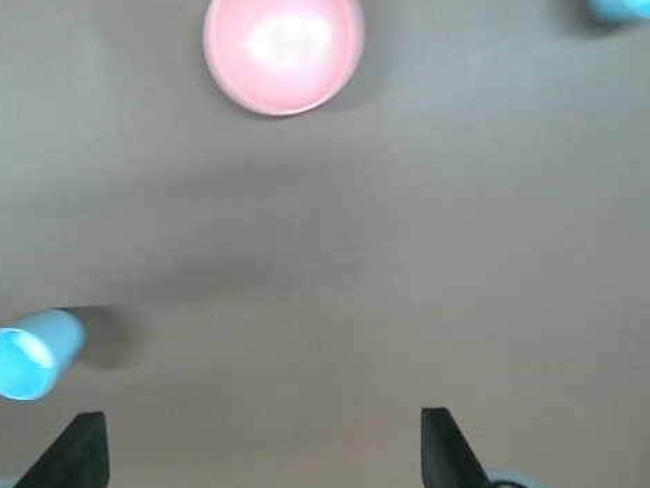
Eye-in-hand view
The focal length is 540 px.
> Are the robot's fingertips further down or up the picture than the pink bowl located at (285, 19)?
down
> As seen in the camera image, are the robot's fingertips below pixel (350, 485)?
no
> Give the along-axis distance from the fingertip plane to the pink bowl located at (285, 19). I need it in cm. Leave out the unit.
36.3
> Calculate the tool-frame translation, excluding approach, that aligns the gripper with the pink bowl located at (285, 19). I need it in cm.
left: 0.1 / up: 20.8
